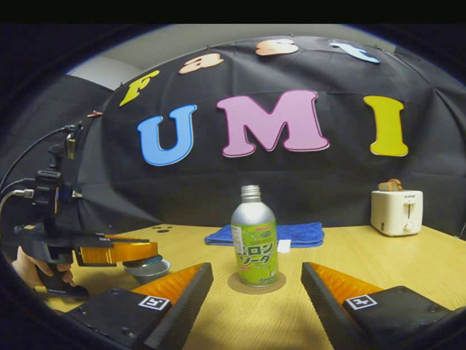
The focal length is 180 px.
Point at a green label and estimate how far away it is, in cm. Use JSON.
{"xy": [254, 237], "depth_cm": 22.8}
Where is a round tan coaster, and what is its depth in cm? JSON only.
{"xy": [234, 282], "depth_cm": 28.1}
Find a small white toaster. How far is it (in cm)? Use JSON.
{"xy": [396, 206], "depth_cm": 34.9}
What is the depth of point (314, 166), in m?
0.551
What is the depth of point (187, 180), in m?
0.670
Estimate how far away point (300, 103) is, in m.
0.501
